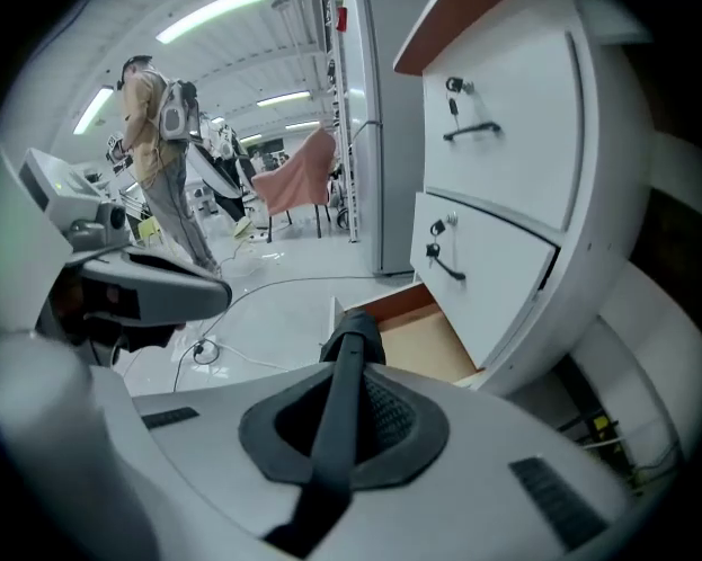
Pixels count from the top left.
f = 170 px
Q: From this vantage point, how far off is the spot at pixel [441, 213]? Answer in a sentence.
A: Measured from the camera, the spot at pixel [441, 213] is 26.5 cm away.
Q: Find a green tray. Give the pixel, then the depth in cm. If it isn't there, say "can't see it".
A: can't see it
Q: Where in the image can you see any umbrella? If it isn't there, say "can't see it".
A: can't see it
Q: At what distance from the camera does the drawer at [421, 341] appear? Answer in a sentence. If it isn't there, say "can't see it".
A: Judging by eye, the drawer at [421, 341] is 43.3 cm from the camera.
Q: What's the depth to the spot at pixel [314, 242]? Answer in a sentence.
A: The spot at pixel [314, 242] lies at roughly 140.3 cm from the camera.
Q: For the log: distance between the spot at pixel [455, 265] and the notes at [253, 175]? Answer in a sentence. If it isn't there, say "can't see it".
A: can't see it
